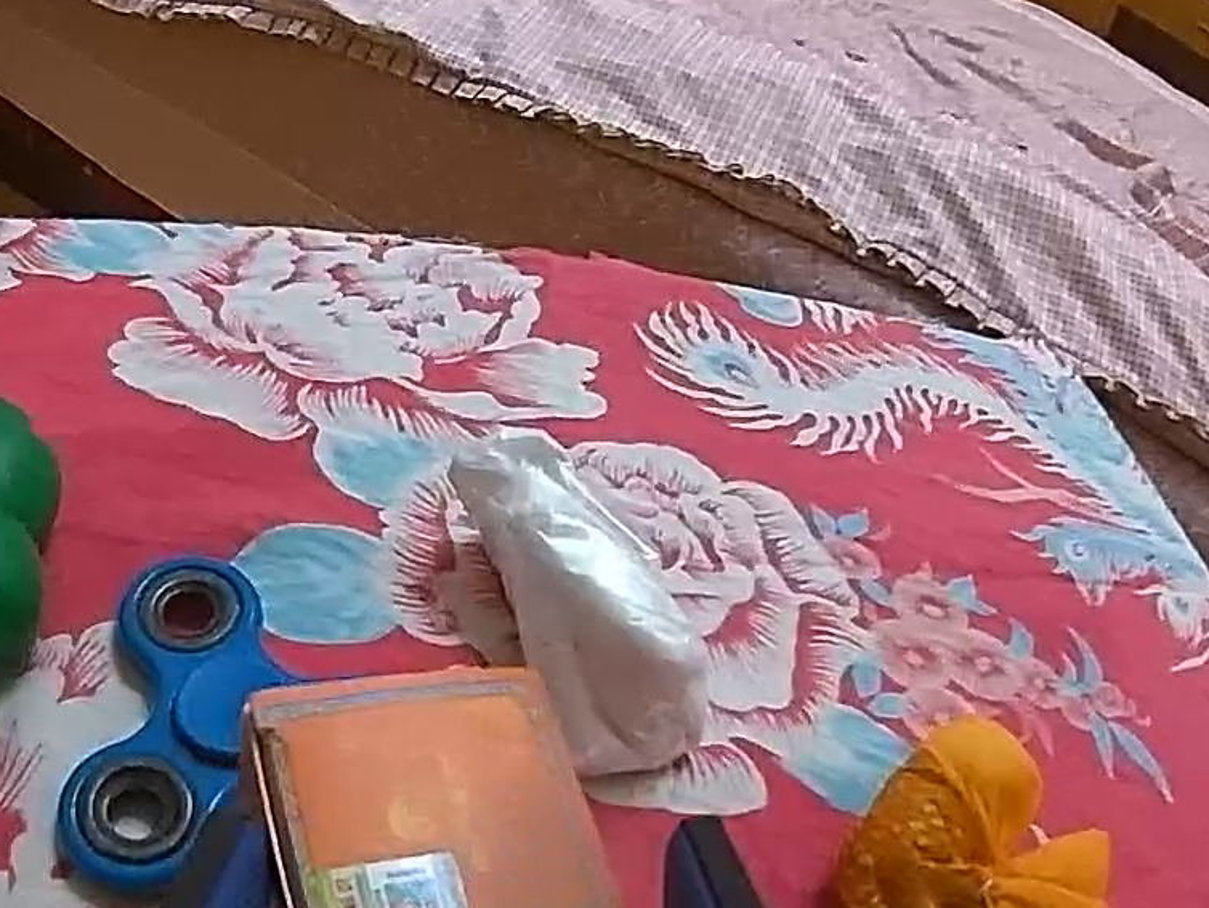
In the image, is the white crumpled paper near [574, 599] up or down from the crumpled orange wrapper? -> Up.
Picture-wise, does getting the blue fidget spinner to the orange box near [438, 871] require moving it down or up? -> Down.
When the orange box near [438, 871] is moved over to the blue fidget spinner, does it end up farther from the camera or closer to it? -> Farther.
